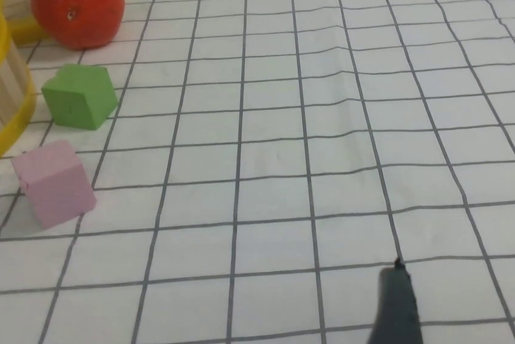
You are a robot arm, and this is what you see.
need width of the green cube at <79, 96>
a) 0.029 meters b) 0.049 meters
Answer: b)
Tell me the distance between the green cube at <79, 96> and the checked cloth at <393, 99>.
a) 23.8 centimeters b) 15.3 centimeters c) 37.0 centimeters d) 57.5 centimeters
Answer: a)
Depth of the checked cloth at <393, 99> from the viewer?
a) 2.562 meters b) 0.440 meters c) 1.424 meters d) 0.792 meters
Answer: b)
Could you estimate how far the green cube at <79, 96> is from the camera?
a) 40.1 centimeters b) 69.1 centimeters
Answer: a)
